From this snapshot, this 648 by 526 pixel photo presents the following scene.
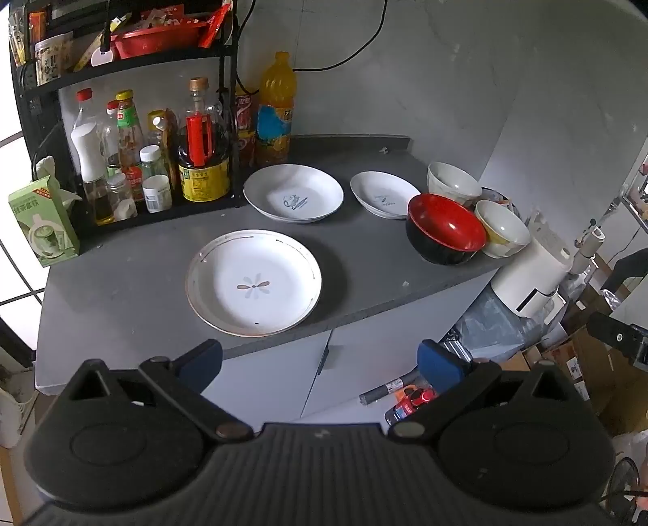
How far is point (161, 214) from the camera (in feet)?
1.684

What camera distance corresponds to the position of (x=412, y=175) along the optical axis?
2.608ft

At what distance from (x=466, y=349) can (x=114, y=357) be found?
1049 millimetres

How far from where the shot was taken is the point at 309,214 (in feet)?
1.926

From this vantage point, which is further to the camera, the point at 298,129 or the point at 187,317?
the point at 298,129

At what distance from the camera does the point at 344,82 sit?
670mm

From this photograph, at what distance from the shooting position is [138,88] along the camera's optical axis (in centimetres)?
45.9

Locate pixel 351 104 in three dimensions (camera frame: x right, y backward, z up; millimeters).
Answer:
(81, -729, 444)

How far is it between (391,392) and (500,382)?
112.1 cm

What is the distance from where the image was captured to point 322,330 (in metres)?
0.449

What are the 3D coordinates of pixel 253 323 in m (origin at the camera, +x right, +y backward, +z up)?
(-0.094, -0.404, -0.077)

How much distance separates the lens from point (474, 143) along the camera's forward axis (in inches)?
40.89

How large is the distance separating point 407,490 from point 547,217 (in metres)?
1.319

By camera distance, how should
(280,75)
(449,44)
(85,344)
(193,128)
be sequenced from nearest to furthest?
1. (85,344)
2. (193,128)
3. (280,75)
4. (449,44)

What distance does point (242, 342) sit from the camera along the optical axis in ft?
1.276

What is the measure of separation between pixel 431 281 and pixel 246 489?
0.521m

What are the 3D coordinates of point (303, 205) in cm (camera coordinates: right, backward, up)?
(-3.7, -60.6, 12.7)

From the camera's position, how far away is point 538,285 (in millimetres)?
729

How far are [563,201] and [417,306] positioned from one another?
35.33 inches

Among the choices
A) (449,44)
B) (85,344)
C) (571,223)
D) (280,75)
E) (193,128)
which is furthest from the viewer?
(571,223)

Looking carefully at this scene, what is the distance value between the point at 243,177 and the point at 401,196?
373mm

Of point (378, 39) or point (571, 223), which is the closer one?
point (378, 39)

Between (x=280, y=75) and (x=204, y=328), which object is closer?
(x=204, y=328)
